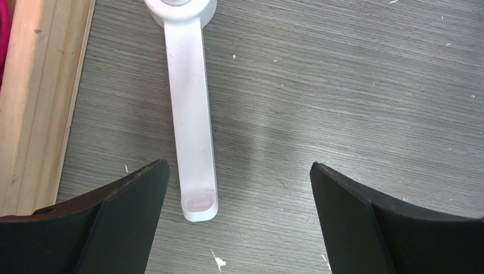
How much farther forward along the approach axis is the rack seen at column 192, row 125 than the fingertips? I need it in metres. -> 0.053 m
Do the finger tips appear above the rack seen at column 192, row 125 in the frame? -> no
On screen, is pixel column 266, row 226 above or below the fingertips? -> below
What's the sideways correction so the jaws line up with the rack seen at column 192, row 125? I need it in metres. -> 0.038 m left
